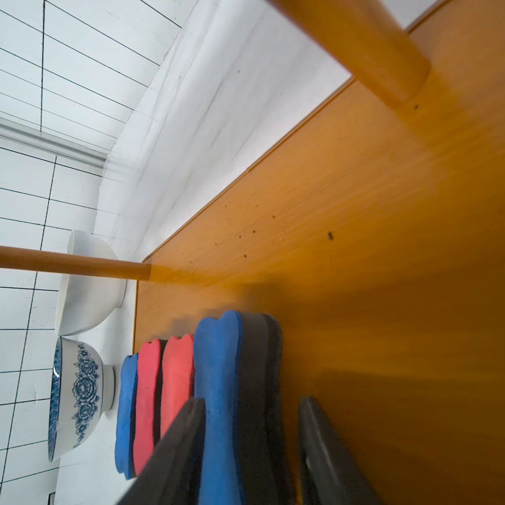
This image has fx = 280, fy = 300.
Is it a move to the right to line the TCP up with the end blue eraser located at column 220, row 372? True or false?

False

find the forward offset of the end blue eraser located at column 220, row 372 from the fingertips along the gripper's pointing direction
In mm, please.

Around 14mm

